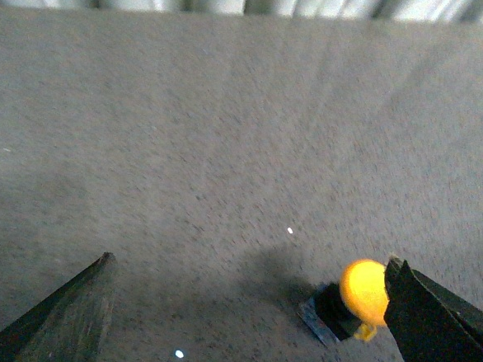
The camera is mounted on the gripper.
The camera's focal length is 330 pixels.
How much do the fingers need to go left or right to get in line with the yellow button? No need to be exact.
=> right 7 centimeters
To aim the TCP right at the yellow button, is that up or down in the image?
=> down
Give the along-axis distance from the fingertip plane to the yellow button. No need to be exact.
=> 6 centimeters
